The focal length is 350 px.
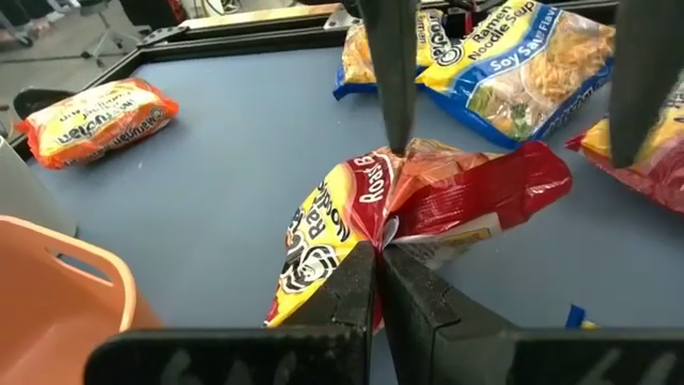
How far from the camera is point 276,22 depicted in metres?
0.49

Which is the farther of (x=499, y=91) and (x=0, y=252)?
(x=499, y=91)

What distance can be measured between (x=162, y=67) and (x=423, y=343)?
1.764ft

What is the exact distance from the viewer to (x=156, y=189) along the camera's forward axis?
288 mm

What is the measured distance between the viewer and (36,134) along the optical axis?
321 mm

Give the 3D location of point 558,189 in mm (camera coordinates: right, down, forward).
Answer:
(57, -2, 92)

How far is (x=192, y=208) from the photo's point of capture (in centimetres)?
26.4

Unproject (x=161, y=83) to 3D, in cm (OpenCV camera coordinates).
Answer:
(-23.6, -14.4, 44.3)

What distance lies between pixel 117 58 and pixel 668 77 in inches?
152.75

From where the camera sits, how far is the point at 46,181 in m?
0.33

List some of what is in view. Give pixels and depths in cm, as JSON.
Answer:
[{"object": "red Roast-flavour packet", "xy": [429, 209], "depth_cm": 10.0}]

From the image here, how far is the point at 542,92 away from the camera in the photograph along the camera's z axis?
0.774 feet

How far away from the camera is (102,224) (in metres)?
0.27

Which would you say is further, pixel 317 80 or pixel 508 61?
pixel 317 80

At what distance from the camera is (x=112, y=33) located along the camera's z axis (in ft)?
10.86

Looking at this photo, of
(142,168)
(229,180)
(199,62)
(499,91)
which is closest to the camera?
(499,91)

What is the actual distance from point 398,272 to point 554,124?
21.5 centimetres
